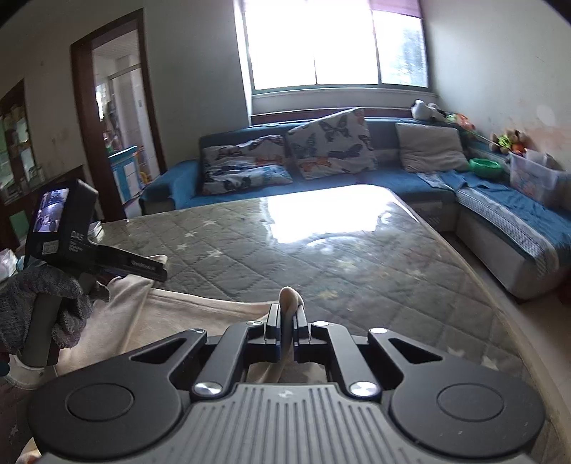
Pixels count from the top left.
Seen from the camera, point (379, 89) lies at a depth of 2.28 m.
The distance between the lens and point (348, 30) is 2.07 m.
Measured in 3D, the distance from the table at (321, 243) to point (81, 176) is 2.67 m.
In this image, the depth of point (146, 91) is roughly 1.71 m.
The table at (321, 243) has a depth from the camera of 0.38 m.
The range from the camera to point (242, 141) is 1.88 m.
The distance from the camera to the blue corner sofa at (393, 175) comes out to 1.67 m.
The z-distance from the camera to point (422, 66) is 2.22 m.
